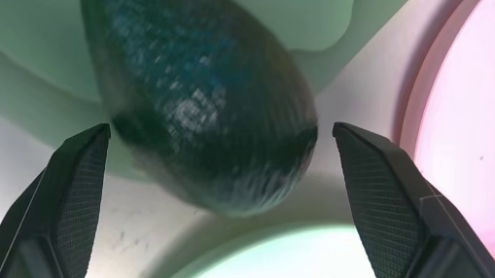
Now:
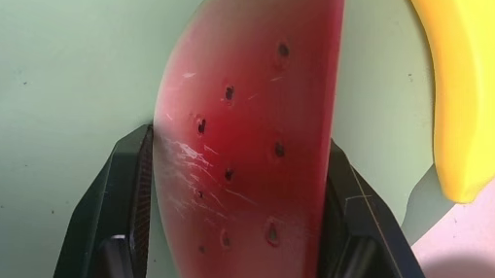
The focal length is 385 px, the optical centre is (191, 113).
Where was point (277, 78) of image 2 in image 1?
out of view
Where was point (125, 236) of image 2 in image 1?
on the gripper
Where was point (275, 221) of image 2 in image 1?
out of view
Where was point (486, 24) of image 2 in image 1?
out of view
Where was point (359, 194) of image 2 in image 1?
on the gripper
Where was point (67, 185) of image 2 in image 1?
out of view
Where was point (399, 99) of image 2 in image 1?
out of view
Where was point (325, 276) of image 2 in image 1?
on the gripper
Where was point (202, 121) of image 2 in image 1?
out of view
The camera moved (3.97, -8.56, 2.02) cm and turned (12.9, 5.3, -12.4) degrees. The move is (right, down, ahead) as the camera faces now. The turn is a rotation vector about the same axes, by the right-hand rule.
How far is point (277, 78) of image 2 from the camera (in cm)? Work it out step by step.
Match in image 1: out of view, so can't triangulate
Depth ≈ 9.0 cm
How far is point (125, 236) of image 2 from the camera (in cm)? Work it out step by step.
Match in image 1: it moves with the camera, so can't triangulate
Depth ≈ 8.0 cm
